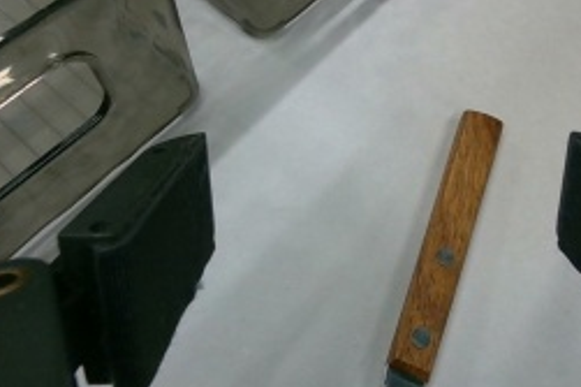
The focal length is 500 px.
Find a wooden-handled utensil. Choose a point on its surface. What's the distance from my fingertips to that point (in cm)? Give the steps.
Where the fingertips would meet: at (389, 161), depth ≈ 11.4 cm
Wooden-handled utensil: at (447, 232), depth ≈ 16.7 cm
Ahead = object depth − fingertip depth = 16.7 − 11.4 = 5.3 cm
Right of the fingertips ≈ 2.4 cm
Down from the fingertips ≈ 2.7 cm
Straight-line distance = √(ahead² + right² + down²) = √(5.3² + 2.4² + 2.7²) = 6.4 cm
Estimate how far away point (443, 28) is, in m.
0.23
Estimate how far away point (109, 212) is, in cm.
6.9
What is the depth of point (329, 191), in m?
0.18
